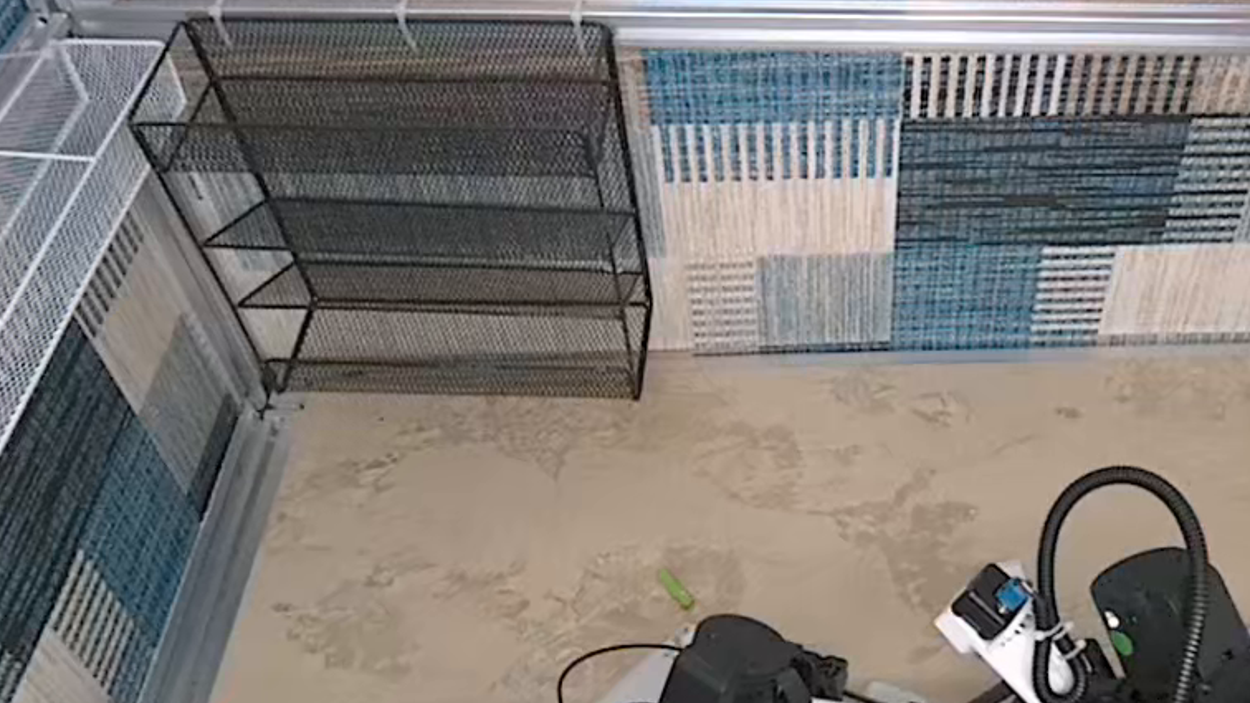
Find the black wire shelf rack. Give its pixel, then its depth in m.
(382, 207), 1.130 m
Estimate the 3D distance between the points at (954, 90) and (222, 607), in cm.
76.8
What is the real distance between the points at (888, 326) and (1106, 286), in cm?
21.6
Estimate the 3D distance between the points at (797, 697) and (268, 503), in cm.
66.5
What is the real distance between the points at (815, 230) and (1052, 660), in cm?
57.5
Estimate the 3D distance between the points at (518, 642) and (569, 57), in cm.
46.6
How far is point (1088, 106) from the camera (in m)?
1.076
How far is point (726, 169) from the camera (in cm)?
111.3
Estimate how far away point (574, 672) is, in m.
0.738
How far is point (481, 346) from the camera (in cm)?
124.3
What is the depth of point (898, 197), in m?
1.146
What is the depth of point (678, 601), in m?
1.052
